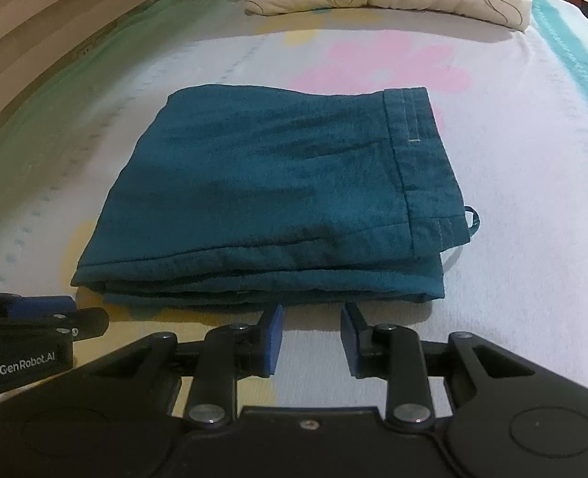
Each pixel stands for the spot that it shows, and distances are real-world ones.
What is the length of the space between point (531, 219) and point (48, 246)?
0.512 metres

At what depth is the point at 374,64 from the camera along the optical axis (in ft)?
1.445

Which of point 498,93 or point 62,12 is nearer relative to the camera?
point 498,93

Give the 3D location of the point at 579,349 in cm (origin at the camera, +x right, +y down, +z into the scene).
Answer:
(21.4, 8.4, 18.9)

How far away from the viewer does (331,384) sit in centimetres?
21.9

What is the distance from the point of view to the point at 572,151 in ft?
0.980

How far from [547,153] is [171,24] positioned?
2.786ft

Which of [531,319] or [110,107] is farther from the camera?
[110,107]

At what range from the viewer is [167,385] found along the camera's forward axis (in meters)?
0.076

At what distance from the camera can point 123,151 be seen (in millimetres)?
417

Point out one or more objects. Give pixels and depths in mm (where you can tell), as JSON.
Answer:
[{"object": "pants", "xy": [270, 192]}, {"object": "bed", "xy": [541, 206], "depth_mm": 266}]

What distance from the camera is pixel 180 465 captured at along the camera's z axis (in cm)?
4.5

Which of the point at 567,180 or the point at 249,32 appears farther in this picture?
the point at 249,32

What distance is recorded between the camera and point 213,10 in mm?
731

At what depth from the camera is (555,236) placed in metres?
0.247

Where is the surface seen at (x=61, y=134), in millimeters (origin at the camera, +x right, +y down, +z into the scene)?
(-417, -184, 503)

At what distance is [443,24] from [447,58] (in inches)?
5.94

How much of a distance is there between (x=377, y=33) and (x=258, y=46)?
7.94 inches
